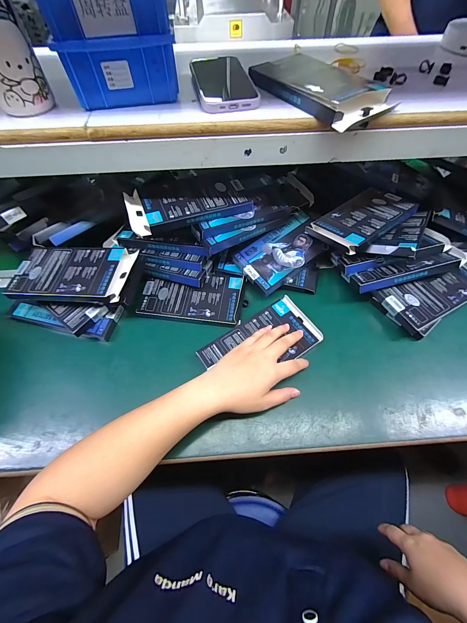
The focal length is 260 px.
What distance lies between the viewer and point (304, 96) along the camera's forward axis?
12.73 inches

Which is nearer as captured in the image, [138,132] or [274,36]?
[138,132]

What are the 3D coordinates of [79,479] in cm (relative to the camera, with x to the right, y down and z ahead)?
(-16.4, 17.9, 28.1)

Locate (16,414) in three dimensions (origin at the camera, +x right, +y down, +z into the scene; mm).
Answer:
(-306, 145, 373)

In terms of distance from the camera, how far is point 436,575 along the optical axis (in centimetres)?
31.3

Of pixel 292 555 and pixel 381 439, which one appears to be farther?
pixel 381 439

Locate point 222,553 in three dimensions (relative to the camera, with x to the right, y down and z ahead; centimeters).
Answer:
(-1.0, 22.5, 24.6)

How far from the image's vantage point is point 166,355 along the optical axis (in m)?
0.415

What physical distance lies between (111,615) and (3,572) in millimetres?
86

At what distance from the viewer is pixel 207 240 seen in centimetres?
41.6

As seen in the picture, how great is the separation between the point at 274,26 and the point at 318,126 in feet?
3.867

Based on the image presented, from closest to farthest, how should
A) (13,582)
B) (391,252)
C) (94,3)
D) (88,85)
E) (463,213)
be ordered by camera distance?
1. (13,582)
2. (94,3)
3. (88,85)
4. (391,252)
5. (463,213)

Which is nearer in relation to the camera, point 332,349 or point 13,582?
point 13,582

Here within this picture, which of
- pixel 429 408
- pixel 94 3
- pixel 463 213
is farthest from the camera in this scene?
pixel 463 213

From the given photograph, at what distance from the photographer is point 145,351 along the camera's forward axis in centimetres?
42.4

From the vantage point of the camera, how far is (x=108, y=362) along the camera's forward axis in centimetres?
41.3

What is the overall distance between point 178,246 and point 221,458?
331mm

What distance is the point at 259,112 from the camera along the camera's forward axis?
327 mm

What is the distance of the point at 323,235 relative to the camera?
439 mm

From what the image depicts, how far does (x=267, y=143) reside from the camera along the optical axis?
1.123 ft

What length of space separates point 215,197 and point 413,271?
33.5 cm

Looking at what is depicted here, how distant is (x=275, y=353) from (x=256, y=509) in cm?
43.4

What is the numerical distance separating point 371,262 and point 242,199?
0.232 m
